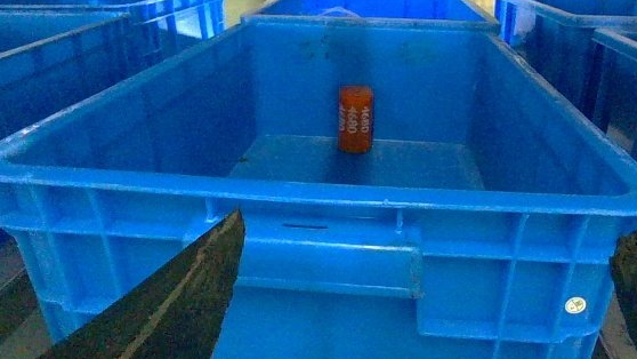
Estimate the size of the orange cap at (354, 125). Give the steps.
Actual size ~ 8.5 cm
Edge pixels: (354, 152), (356, 86)
Size in the image = sqrt((356 - 354)**2 + (152 - 86)**2) = 66 px
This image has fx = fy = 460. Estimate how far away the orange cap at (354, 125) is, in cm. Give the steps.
Depth = focal length * actual size / size in the image = 460 * 8.5 / 66 = 59.2 cm
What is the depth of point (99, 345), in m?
0.067
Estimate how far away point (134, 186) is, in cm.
19.4
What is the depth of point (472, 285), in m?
0.223
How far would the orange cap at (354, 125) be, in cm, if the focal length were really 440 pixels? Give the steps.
Depth = focal length * actual size / size in the image = 440 * 8.5 / 66 = 56.7 cm
